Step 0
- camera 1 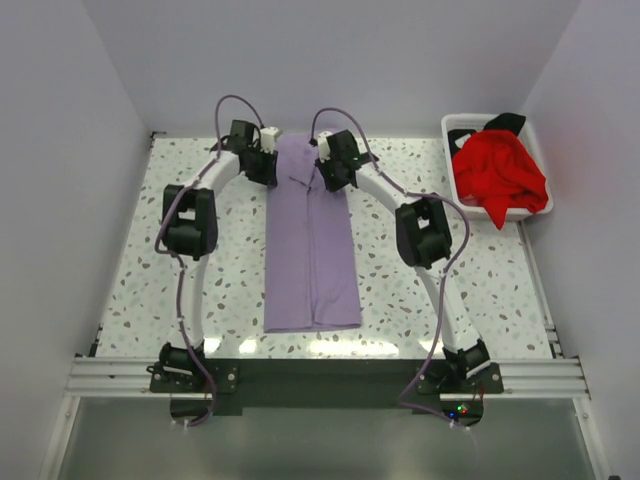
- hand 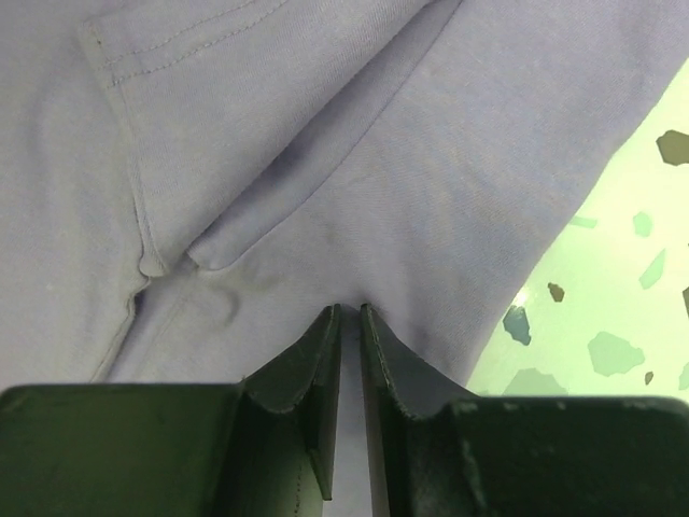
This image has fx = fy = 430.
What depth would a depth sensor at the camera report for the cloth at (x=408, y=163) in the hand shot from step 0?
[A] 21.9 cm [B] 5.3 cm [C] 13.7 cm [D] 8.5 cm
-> [C]
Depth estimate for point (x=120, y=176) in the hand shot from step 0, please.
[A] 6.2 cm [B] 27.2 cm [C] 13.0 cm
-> [C]
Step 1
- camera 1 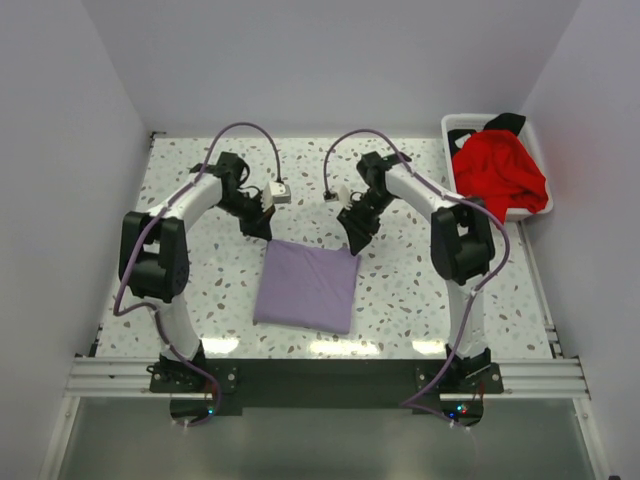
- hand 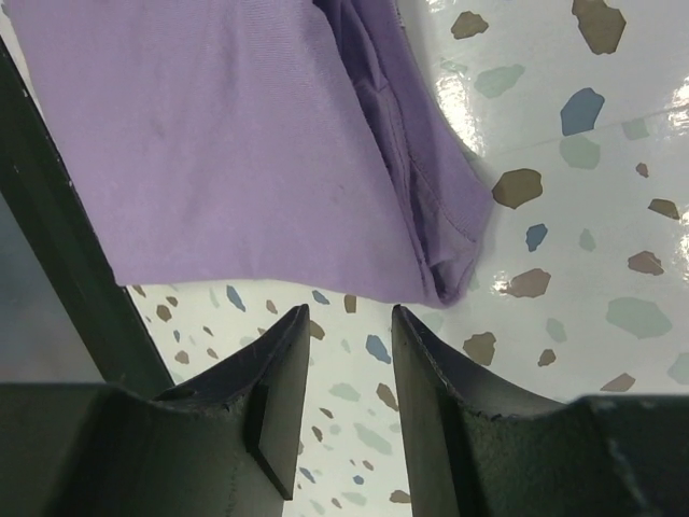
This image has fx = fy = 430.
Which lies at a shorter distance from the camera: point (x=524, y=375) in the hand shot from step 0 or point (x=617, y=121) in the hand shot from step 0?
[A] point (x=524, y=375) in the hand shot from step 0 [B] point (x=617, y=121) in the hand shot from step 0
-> [B]
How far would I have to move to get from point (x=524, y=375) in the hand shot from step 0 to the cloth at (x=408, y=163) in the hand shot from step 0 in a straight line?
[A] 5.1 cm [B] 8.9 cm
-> [B]
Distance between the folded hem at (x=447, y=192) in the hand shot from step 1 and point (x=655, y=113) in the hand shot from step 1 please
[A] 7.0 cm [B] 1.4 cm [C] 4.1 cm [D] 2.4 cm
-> [A]
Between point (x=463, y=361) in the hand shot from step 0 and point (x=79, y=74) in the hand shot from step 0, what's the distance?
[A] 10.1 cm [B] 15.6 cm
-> [B]
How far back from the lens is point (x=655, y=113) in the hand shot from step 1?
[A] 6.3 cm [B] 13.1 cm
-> [B]
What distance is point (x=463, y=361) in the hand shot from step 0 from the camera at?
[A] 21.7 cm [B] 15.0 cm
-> [B]
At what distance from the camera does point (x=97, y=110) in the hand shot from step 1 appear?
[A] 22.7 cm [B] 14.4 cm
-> [A]
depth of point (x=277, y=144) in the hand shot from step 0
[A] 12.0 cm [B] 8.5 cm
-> [A]
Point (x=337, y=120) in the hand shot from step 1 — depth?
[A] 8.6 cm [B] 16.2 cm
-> [B]
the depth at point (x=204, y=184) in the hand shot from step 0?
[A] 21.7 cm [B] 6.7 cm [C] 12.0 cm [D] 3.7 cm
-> [C]
